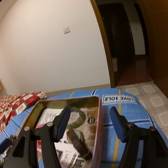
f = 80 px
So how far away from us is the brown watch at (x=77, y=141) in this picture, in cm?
The camera is 12.2 cm from the brown watch at (x=77, y=141).
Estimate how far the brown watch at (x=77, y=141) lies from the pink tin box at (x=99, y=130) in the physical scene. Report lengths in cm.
They're about 4.9 cm apart.
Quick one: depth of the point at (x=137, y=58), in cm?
Depth: 227.3 cm.
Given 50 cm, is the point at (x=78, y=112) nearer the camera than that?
Yes.
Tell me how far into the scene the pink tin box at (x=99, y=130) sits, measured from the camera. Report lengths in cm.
11.2 cm or so.
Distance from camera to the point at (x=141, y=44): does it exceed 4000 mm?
No.
